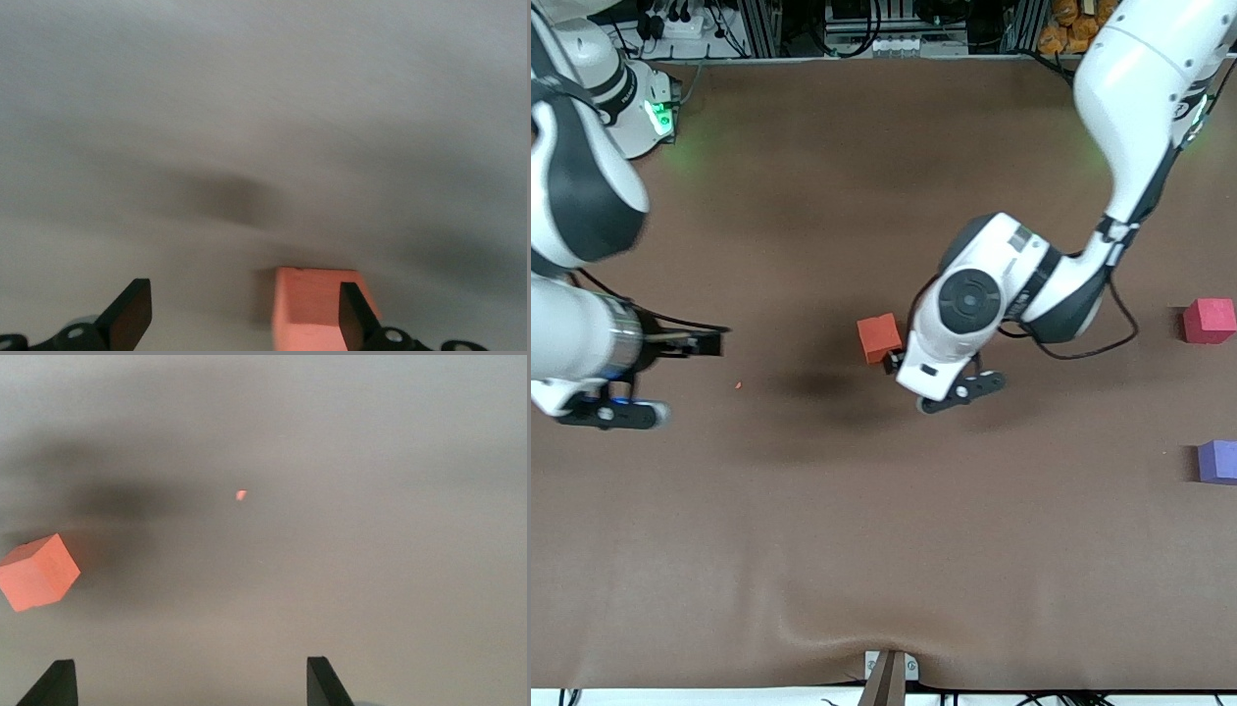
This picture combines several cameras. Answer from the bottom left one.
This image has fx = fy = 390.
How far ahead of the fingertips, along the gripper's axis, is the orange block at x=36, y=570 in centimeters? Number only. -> 24.8
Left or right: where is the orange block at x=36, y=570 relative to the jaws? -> left
